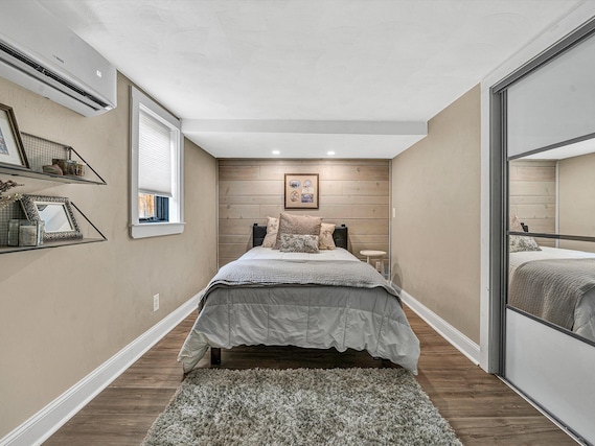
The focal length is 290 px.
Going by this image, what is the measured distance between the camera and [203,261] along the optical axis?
13.0ft

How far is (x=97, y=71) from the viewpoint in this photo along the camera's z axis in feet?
5.94

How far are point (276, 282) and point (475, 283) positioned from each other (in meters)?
1.60

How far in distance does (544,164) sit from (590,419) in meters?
1.37

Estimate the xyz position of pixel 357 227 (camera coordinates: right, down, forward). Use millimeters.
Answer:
(954, 64, 4521)

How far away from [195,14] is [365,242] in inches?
145

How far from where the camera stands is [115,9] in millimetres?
1516

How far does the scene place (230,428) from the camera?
1.58 meters

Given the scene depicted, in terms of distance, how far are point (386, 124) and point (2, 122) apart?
9.91 feet

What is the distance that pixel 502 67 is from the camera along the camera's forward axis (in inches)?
75.2

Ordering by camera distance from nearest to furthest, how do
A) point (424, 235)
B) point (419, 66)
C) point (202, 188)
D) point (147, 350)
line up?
point (419, 66) → point (147, 350) → point (424, 235) → point (202, 188)

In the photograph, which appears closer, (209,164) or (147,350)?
(147,350)

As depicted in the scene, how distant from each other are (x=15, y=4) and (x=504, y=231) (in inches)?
118

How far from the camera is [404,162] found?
391 centimetres

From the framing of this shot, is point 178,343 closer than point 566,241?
No

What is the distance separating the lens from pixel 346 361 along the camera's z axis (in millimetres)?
2284

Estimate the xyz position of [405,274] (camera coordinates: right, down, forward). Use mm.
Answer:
(1507, 712, 3942)

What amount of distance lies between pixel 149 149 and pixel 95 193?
89cm

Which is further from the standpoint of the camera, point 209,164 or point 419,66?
point 209,164

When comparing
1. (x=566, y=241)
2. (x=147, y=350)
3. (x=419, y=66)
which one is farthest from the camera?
(x=147, y=350)

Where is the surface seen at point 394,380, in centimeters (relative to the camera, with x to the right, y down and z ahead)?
(68, 110, 198)

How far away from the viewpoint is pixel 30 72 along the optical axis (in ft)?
4.76

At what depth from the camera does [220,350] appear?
7.49 feet
